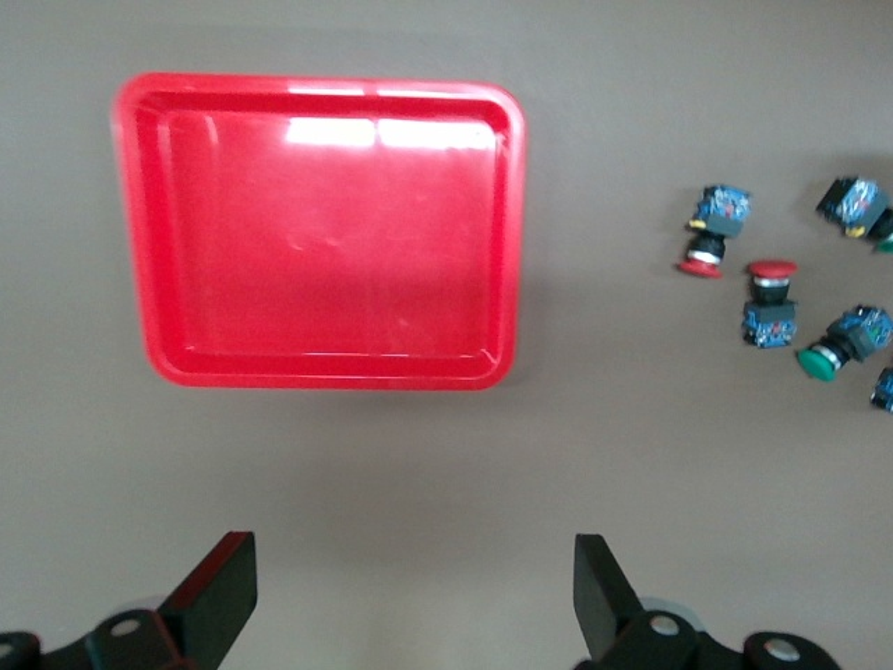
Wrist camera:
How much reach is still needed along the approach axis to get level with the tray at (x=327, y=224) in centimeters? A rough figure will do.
33 centimeters
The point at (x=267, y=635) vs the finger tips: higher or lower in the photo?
lower
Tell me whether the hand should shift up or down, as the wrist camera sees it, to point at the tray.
up
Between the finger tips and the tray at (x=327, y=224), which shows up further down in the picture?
the finger tips
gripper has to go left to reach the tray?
yes
